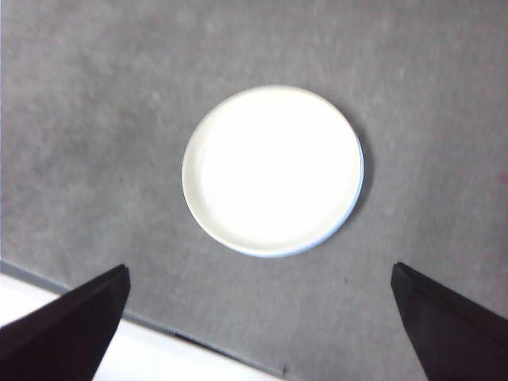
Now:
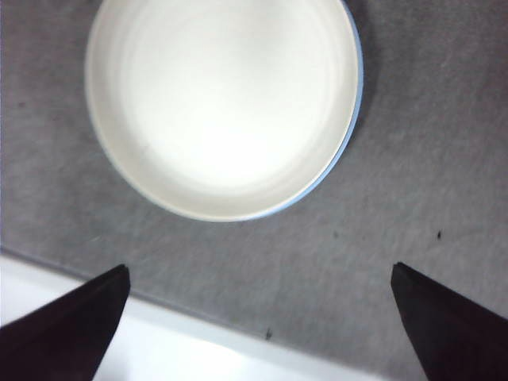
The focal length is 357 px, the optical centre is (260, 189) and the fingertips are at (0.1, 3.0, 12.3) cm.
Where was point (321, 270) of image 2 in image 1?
[333, 310]
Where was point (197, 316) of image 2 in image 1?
[223, 353]
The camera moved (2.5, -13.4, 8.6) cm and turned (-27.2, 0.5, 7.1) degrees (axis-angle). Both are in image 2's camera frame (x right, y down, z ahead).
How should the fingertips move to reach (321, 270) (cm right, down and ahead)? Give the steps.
Match in image 1: (333, 310)
Lens distortion: small
With the camera's turn undone = (333, 310) rotated by (27.2, -0.5, -7.1) degrees = (330, 127)
Parallax in y = 127 - 270 = -143 px
Pixels from centre = 127 - 189 = -62 px
Depth = (focal length * move down - pixels from centre * move ahead) / parallax = (357 * (-13.4) - (-62) * 8.6) / (-143) = (-4783.8 - (-533.2)) / (-143) = -4250.6 / (-143) = 29.7 cm
Right of the camera = (x - centre x) * depth / focal length = (321 - 260) * 29.7 / 357 = 5.1 cm
Down from the camera = (y - centre y) * depth / focal length = (270 - 189) * 29.7 / 357 = 6.7 cm
Offset = (right, down, depth) - fingertips = (5.1, 6.7, 29.7) - (0.1, 3.0, 12.3) = (5.0, 3.7, 17.4) cm
Would the fingertips close on that exact spot? no
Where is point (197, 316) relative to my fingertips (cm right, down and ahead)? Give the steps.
Match in image 1: (223, 353)
Lens distortion: small
With the camera's turn undone = (223, 353) rotated by (27.2, -0.5, -7.1) degrees = (232, 177)
Parallax in y = 177 - 316 = -139 px
Pixels from centre = 177 - 189 = -12 px
Depth = (focal length * move down - pixels from centre * move ahead) / parallax = (357 * (-13.4) - (-12) * 8.6) / (-139) = (-4783.8 - (-103.2)) / (-139) = -4680.6 / (-139) = 33.7 cm
Right of the camera = (x - centre x) * depth / focal length = (197 - 260) * 33.7 / 357 = -5.9 cm
Down from the camera = (y - centre y) * depth / focal length = (316 - 189) * 33.7 / 357 = 12.0 cm
Offset = (right, down, depth) - fingertips = (-5.9, 12.0, 33.7) - (0.1, 3.0, 12.3) = (-6.0, 9.0, 21.4) cm
Would the fingertips close on that exact spot? no
